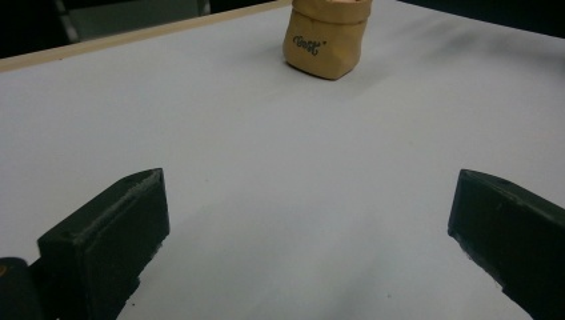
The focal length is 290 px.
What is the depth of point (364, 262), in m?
0.15
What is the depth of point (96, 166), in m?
0.19
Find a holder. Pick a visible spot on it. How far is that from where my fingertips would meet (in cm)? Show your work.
Where the fingertips would meet: at (307, 179), depth ≈ 11.4 cm
Holder: at (327, 36), depth ≈ 27.8 cm
Forward = object depth − fingertip depth = 27.8 − 11.4 = 16.4 cm
Right of the fingertips ≈ 3.3 cm
Down from the fingertips ≈ -12.6 cm
Straight-line distance = √(forward² + right² + down²) = √(16.4² + 3.3² + (-12.6)²) = 20.9 cm
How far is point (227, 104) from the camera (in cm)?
26.3
